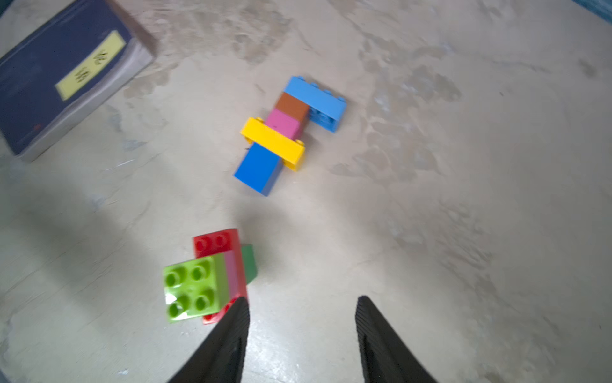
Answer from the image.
sideways move needed to align with the pink brick seen at [279, 121]? Use a full sentence.
With respect to the gripper tips, the lateral displacement of the pink brick seen at [279, 121] is 2.5 cm left.
State the distance between the gripper fingertips and the green brick seen at [196, 286]. Reply in plain English.
Straight-line range from the fingertips to the green brick seen at [196, 286]: 7.8 cm.
Looking at this photo, what's the depth of the pink brick seen at [279, 121]? Use a full sentence.
Judging by eye, the pink brick seen at [279, 121] is 21.9 cm from the camera.
